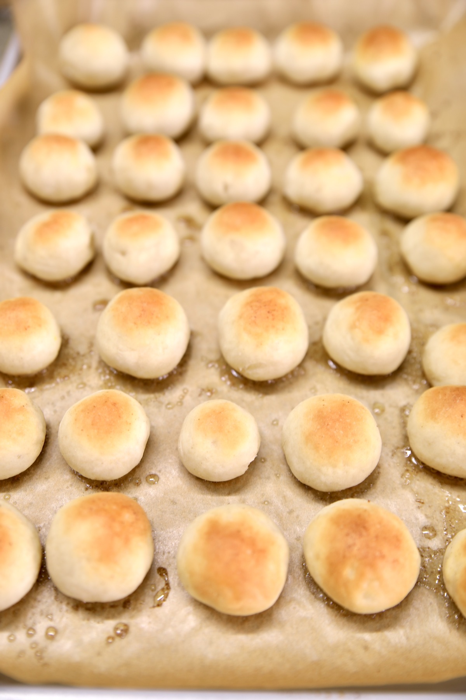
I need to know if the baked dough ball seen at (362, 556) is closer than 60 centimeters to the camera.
yes
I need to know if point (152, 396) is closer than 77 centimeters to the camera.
yes
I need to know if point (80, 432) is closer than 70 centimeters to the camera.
yes
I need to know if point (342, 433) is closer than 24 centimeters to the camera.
no
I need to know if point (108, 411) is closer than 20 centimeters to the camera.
no
